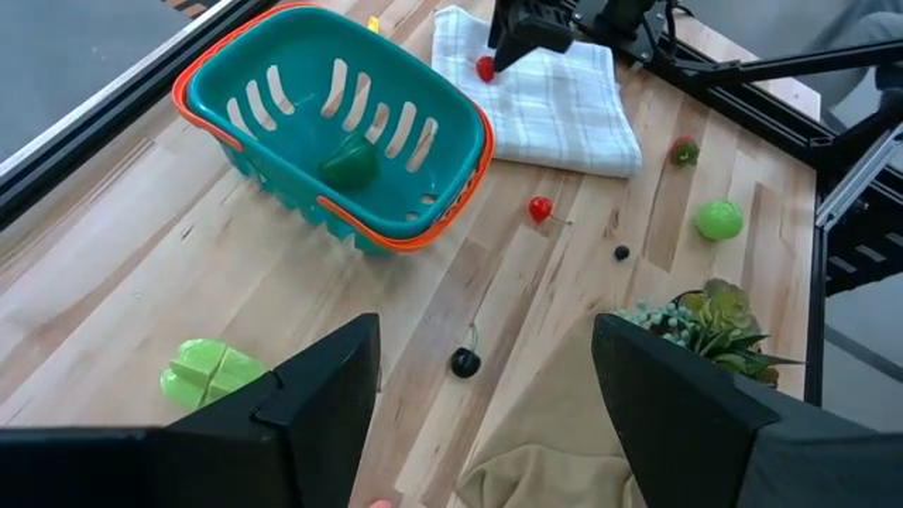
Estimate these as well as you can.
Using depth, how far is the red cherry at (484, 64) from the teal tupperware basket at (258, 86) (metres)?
0.256
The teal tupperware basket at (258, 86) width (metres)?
0.230
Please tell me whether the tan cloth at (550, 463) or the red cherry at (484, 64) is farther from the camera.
red cherry
